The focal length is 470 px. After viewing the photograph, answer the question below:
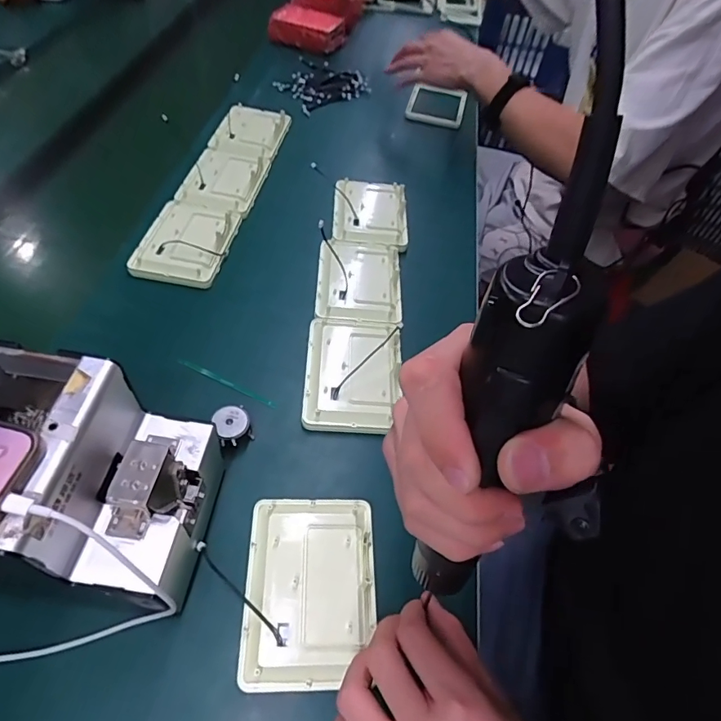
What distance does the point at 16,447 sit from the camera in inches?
9.82

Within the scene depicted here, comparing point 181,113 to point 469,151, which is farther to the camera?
point 181,113

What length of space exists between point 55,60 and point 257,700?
52.27 inches

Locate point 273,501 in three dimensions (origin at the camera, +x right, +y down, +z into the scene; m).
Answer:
(-0.073, 0.120, 0.390)

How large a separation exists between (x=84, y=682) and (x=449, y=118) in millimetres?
903

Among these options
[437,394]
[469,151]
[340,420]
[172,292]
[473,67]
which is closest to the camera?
[437,394]

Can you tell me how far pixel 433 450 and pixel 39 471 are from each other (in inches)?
8.68

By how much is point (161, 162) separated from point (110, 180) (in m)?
0.141

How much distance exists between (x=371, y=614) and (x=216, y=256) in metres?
0.421

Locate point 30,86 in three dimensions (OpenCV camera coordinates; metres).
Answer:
(-0.733, -0.606, 1.043)

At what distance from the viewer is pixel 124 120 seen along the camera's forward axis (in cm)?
120.1

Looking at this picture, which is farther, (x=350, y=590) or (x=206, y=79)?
(x=206, y=79)

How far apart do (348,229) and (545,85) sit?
933mm

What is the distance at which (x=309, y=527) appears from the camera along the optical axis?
0.374m

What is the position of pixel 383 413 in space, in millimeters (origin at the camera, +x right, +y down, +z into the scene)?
(22, 52, 450)

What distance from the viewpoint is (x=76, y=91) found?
1.101 metres

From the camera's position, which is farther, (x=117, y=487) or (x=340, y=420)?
(x=340, y=420)

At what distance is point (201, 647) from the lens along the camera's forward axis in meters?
0.333

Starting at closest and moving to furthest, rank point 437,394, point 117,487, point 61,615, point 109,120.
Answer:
point 437,394 < point 117,487 < point 61,615 < point 109,120

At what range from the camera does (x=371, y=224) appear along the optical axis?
24.58 inches

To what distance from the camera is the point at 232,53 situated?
125.7cm

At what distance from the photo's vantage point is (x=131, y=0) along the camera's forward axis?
1.085 m

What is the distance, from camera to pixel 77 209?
48.79 inches
